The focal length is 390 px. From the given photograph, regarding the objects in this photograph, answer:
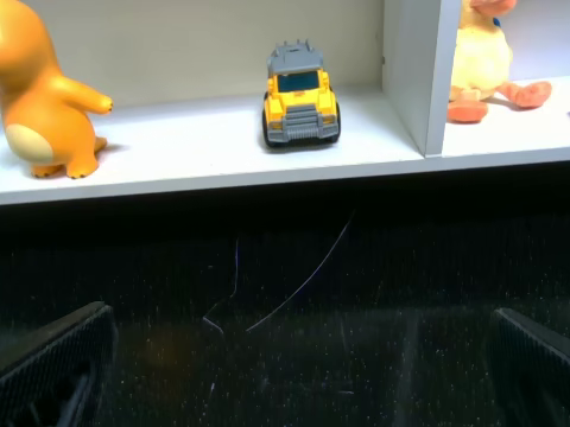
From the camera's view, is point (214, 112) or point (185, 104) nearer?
point (214, 112)

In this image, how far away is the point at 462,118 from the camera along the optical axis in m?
0.336

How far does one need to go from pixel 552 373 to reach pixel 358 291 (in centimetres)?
24.5

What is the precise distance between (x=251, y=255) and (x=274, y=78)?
0.161 m

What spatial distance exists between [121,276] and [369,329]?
22.9 centimetres

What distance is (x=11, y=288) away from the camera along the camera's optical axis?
35.5 cm

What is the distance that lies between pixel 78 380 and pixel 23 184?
30.6 centimetres

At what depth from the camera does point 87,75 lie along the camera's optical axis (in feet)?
1.488

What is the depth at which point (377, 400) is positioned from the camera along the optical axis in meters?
0.239

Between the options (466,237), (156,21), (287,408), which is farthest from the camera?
(156,21)

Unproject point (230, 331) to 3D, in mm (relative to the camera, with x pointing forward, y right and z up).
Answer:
(292, -41, -90)

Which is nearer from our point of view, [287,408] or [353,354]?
[287,408]

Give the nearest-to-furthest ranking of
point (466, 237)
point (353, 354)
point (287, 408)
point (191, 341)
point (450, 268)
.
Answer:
point (287, 408)
point (353, 354)
point (191, 341)
point (450, 268)
point (466, 237)

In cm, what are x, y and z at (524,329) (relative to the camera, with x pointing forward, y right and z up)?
(8.5, 5.3, -2.6)

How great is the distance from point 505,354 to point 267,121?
0.824 ft

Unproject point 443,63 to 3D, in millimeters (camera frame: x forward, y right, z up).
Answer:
(257, 105, 100)

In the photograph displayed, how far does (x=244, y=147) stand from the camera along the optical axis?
13.34 inches

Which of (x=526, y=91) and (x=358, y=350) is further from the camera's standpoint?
(x=526, y=91)

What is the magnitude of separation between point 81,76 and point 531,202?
524 mm

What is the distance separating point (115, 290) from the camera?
0.341 meters

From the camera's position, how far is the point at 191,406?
0.243 m

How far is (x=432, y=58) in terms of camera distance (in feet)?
0.858

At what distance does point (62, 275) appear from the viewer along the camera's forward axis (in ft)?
1.195
